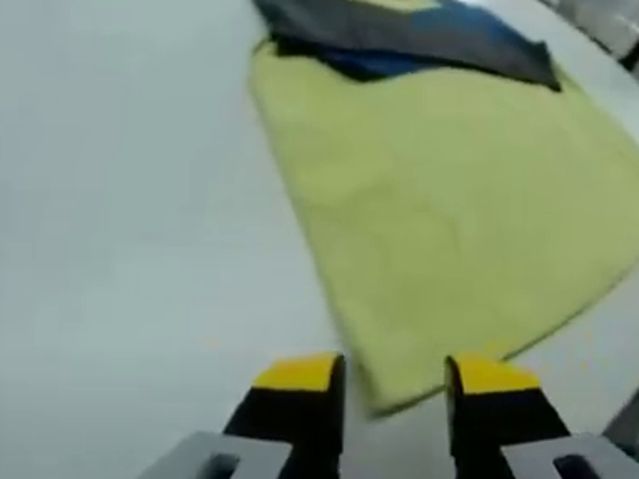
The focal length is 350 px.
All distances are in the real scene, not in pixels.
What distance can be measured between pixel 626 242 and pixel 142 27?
0.424 m

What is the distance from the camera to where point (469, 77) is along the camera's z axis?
252 millimetres

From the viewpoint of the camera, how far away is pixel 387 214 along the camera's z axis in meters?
0.160

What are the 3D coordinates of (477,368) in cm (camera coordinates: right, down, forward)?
(4.5, 3.9, 9.2)

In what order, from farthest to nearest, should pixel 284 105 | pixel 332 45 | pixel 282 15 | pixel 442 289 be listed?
pixel 282 15, pixel 332 45, pixel 284 105, pixel 442 289

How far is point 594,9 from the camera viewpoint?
2.627 meters

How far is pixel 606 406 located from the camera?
111 mm

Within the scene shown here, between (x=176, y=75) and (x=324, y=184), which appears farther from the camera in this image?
(x=176, y=75)

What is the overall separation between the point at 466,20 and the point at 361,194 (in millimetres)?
326

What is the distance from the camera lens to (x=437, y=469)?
0.100 meters

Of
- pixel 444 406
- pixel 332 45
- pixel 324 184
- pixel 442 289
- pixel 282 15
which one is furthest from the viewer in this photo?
pixel 282 15

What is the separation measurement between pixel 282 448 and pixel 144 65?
25.1 cm

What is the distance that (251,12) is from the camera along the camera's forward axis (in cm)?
27.5

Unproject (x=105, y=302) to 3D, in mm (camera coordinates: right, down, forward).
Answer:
(-87, 26, 122)

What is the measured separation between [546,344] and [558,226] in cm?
7.8

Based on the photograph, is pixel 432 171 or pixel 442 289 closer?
pixel 442 289

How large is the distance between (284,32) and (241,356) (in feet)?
0.751

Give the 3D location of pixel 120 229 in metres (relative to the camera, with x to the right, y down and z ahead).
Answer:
(-0.090, -0.002, 0.141)

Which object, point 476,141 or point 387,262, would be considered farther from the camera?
point 476,141

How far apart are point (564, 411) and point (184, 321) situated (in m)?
0.158

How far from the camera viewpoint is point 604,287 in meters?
0.148

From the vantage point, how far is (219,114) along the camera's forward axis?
0.189m

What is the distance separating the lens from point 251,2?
292 millimetres
